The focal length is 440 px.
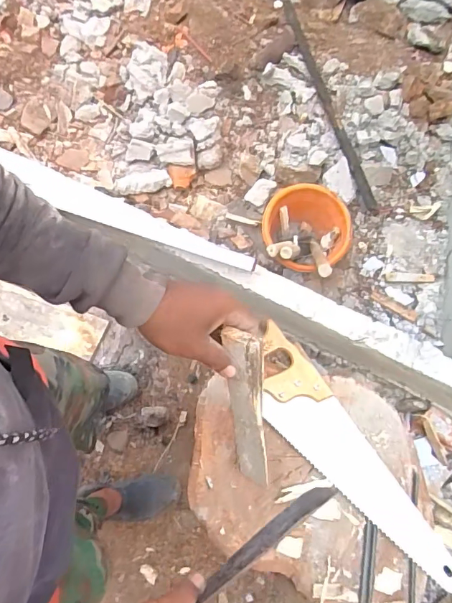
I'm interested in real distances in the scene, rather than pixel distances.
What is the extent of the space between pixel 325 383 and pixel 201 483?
0.260 m

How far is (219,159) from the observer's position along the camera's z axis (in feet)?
4.774

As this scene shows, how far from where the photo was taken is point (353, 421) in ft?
2.393

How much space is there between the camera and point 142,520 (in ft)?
3.863

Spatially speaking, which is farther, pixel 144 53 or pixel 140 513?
pixel 144 53

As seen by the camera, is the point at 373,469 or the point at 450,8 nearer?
the point at 373,469

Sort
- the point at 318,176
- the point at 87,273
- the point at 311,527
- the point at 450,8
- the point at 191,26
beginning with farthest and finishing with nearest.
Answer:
the point at 450,8, the point at 191,26, the point at 318,176, the point at 311,527, the point at 87,273

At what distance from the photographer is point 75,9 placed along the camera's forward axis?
1.742m

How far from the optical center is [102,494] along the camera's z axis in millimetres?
1134

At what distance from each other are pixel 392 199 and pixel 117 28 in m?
1.234

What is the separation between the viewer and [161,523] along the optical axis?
1183 mm

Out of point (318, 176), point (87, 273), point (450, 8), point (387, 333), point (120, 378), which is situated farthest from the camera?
point (450, 8)

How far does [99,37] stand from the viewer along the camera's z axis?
166.5 centimetres

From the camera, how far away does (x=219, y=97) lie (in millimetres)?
1567

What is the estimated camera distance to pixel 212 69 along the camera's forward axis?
5.212 feet

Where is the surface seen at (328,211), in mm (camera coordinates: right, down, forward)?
(317, -277, 1357)

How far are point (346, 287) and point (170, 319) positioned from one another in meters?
1.057

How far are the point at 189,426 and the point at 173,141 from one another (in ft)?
2.964

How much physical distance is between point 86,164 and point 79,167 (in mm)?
25

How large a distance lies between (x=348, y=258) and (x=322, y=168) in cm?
31.8

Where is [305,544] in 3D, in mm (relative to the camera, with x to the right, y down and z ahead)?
(125, 379, 688)

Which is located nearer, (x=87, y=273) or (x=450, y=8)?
(x=87, y=273)

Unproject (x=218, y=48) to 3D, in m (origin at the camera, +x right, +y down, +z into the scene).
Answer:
(-0.027, -0.915, 1.596)
